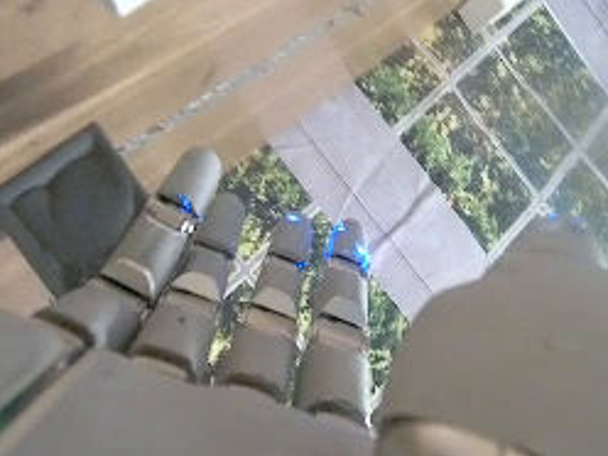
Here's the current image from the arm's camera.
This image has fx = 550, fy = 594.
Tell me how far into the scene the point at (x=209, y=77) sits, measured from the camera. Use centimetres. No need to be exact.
29 centimetres

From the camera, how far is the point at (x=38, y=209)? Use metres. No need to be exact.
0.22 metres

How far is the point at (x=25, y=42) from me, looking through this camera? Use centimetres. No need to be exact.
16 centimetres

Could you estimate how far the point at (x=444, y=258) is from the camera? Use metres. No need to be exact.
0.68 metres

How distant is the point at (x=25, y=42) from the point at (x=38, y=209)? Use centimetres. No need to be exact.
9 centimetres

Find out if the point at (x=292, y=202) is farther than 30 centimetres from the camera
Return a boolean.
true

